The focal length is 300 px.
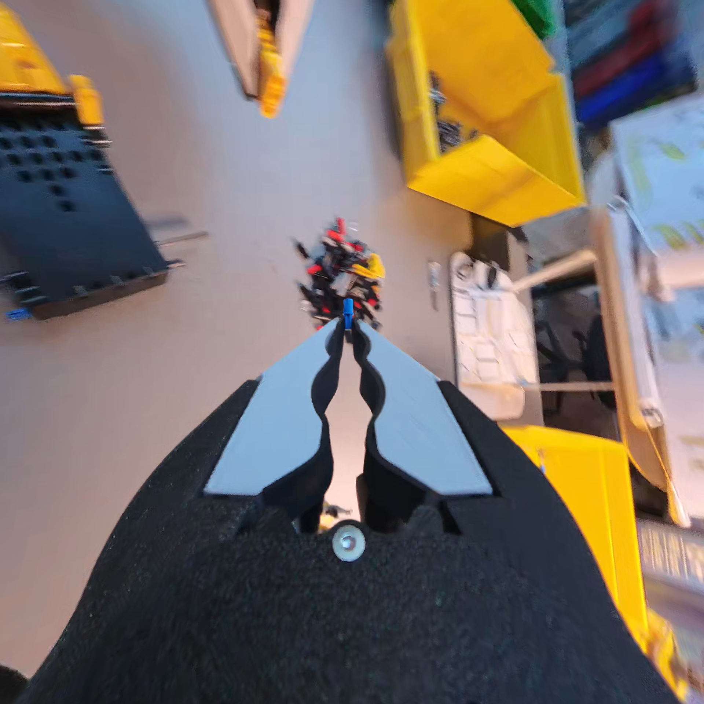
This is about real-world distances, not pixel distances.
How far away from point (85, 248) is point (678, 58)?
5285 millimetres

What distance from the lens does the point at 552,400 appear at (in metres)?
2.059

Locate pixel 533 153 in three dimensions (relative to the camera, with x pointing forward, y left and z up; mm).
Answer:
(480, -295, 323)

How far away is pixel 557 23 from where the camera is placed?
3.636 metres

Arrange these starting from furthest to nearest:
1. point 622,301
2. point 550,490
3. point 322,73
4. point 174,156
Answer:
point 322,73 > point 622,301 > point 174,156 > point 550,490

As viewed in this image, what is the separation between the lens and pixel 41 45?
17.1 cm

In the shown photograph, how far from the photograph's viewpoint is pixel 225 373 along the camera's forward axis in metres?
0.209

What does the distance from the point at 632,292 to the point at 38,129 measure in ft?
1.389

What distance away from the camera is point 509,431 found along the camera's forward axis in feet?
0.849

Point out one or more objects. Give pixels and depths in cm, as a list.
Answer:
- yellow beam (271, 87): 15.0 cm
- small blue pin (347, 309): 14.4 cm

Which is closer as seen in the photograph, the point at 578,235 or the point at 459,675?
the point at 459,675

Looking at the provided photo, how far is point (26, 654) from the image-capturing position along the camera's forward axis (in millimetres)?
138

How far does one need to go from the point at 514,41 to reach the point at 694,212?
335 mm

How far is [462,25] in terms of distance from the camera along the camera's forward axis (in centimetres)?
36.1

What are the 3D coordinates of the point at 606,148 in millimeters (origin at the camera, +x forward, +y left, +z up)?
(3884, -3349, 2679)

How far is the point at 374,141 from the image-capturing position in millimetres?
334

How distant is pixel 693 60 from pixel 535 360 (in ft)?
15.639

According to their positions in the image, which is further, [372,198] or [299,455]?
[372,198]
